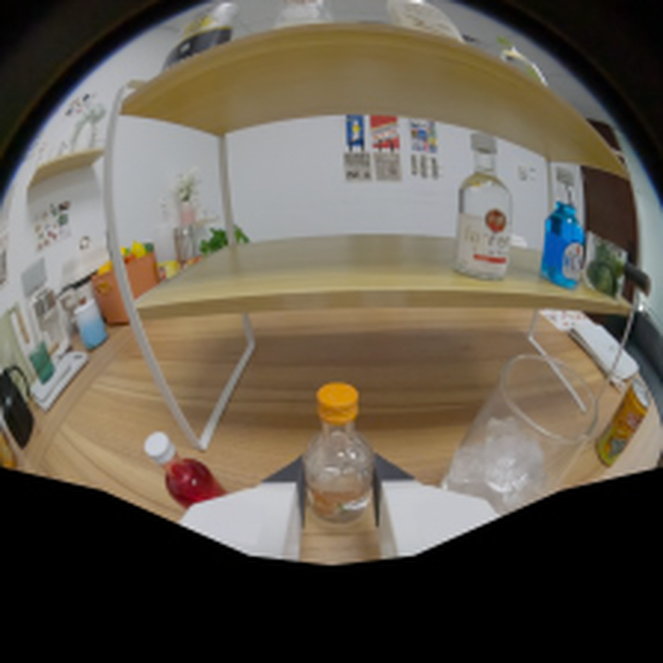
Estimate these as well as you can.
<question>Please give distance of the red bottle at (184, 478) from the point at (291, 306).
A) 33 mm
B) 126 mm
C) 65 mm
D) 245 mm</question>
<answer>B</answer>
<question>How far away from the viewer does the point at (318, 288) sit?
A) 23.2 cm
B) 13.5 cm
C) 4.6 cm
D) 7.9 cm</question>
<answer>B</answer>
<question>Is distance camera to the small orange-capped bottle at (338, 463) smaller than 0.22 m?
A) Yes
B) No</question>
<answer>A</answer>
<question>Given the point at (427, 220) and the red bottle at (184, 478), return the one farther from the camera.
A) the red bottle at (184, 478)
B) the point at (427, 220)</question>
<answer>B</answer>
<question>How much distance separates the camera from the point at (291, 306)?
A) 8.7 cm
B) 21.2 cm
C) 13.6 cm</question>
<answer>C</answer>
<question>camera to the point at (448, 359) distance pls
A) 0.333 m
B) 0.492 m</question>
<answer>A</answer>
